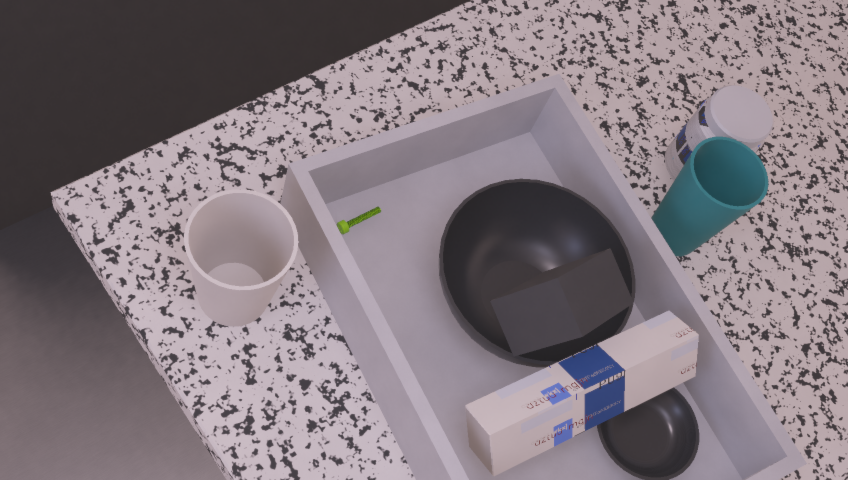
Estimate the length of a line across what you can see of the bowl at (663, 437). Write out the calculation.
Actual size ≈ 7.7 cm
Opposite edges: (615, 461), (696, 421)
Size in pixels = √((696 − 615)² + (461 − 421)²) = 90 px
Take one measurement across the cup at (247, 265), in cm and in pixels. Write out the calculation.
Actual size ≈ 10.3 cm
Opposite edges: (228, 190), (260, 315)
Size in pixels = √((260 − 228)² + (315 − 190)²) = 129 px
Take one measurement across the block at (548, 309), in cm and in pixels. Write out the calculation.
Actual size ≈ 10.0 cm
Opposite edges: (503, 329), (622, 279)
Size in pixels = √((622 − 503)² + (329 − 279)²) = 129 px
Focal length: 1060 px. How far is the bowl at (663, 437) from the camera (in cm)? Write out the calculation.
Distance from the camera = focal length × actual size / size in pixels = 1060 × 7.7 / 90 = 90.7 cm
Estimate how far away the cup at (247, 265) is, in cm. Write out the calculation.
Distance from the camera = focal length × actual size / size in pixels = 1060 × 10.3 / 129 = 84.6 cm
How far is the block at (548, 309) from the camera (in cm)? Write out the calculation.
Distance from the camera = focal length × actual size / size in pixels = 1060 × 10.0 / 129 = 82.2 cm
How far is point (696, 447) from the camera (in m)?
0.85
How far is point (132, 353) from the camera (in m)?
1.54
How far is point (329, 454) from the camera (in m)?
0.81
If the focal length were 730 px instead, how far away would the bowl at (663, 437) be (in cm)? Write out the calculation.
Distance from the camera = focal length × actual size / size in pixels = 730 × 7.7 / 90 = 62.5 cm
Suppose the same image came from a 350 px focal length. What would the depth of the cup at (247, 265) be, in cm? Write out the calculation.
Distance from the camera = focal length × actual size / size in pixels = 350 × 10.3 / 129 = 27.9 cm
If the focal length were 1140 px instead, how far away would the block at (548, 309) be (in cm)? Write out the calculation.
Distance from the camera = focal length × actual size / size in pixels = 1140 × 10.0 / 129 = 88.4 cm
